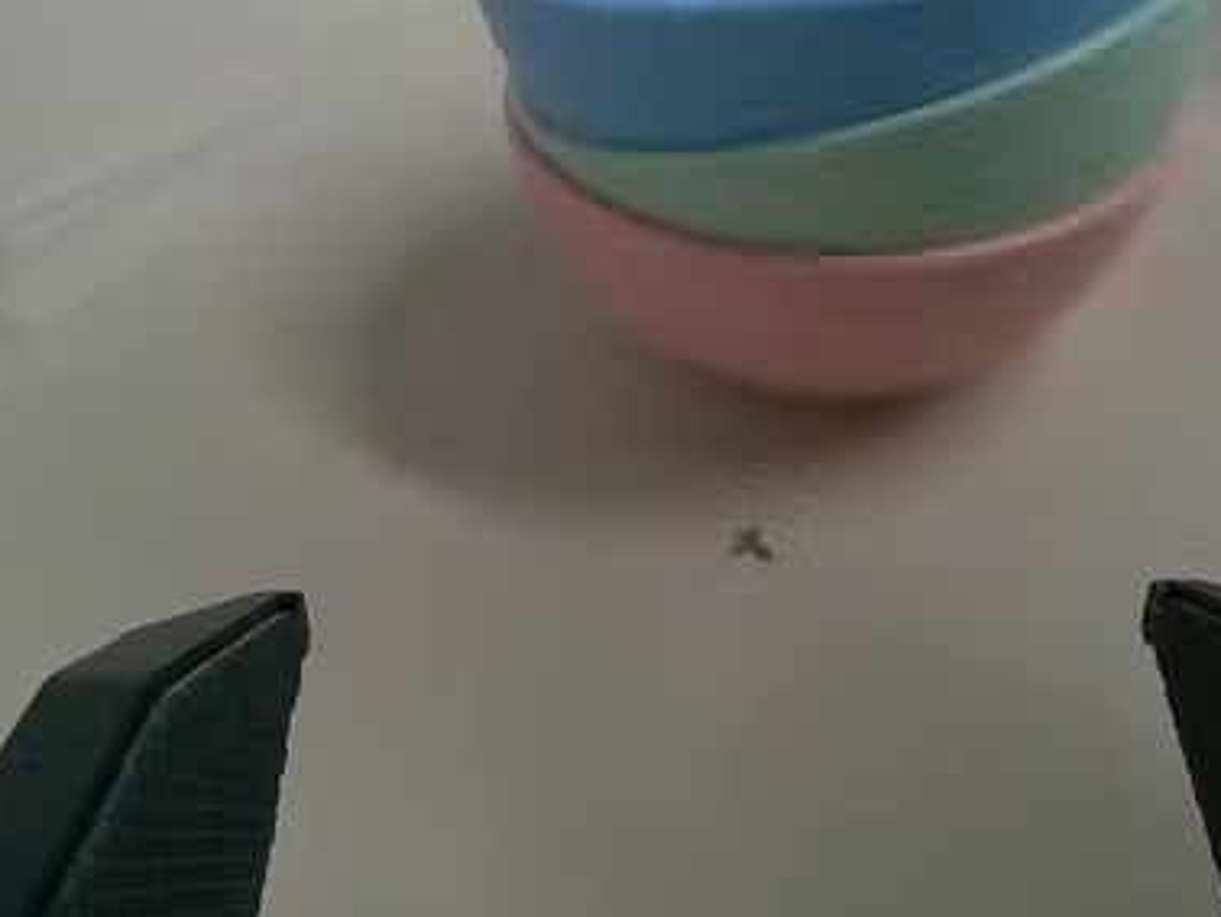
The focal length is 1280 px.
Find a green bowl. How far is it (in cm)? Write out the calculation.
Pixel: (976, 166)
Endpoints: (615, 206), (1203, 48)
Size in the image = √((1203 − 615)² + (206 − 48)²) = 609 px
Real size ≈ 10.8 cm
Distance from the camera = focal length × real size ÷ size in the image = 1280 × 10.8 ÷ 609 = 22.7 cm
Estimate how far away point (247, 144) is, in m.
0.394
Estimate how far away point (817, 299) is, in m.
0.229
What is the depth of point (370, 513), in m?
0.272
